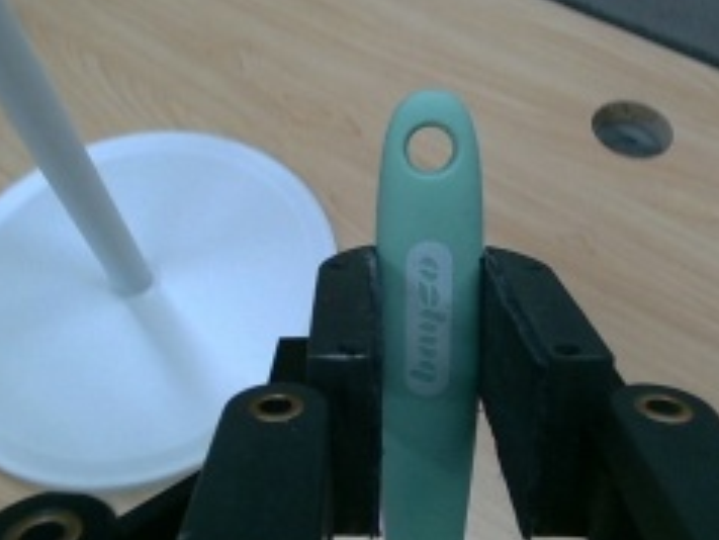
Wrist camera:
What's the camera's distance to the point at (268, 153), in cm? Roughly 39.7 centimetres.
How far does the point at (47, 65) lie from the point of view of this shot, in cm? Roughly 44.3 centimetres.
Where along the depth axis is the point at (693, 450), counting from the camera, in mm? Roughly 63 millimetres.
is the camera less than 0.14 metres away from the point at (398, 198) Yep.
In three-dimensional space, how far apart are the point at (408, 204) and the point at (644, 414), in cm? Roughly 4.6 centimetres.
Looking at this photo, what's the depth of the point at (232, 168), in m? Roughly 0.375 metres.
